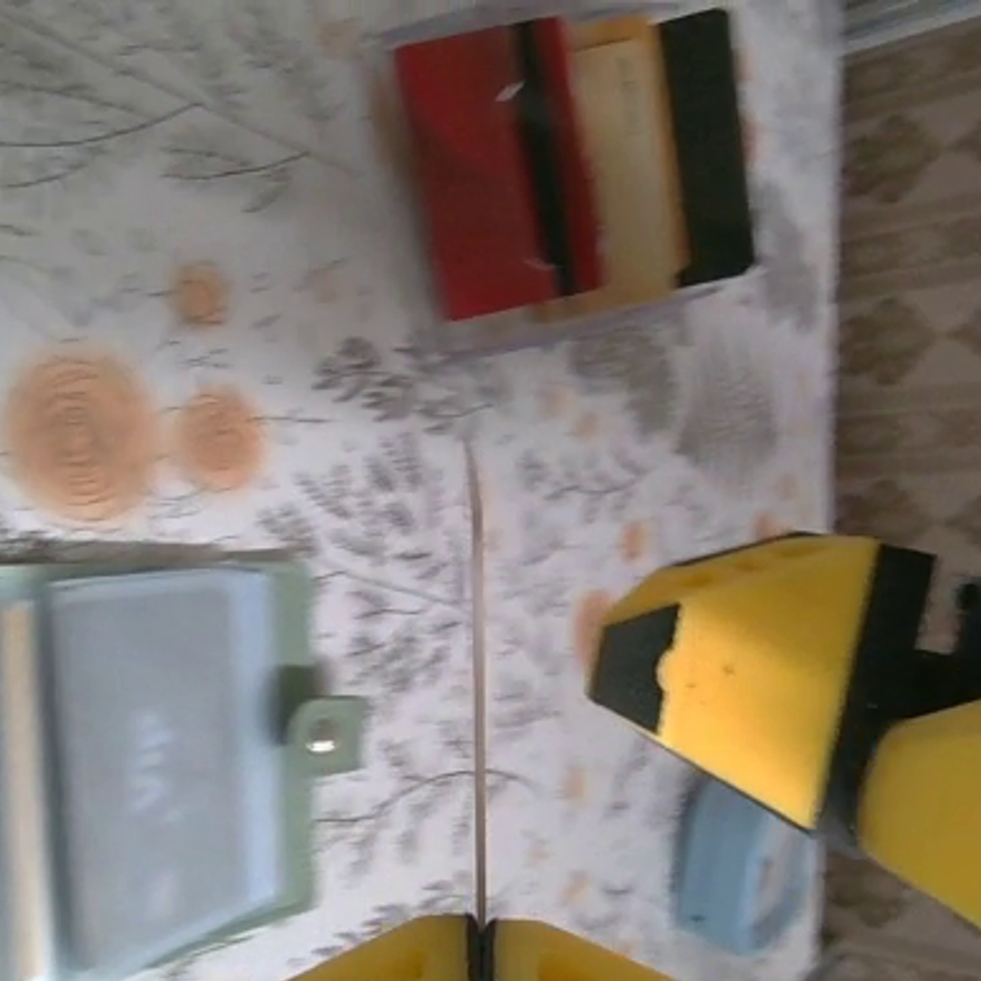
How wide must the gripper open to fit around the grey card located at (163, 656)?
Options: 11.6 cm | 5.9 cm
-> 5.9 cm
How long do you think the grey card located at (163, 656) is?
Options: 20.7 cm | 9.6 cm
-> 9.6 cm
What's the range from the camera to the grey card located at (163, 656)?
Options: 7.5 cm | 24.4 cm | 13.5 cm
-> 24.4 cm
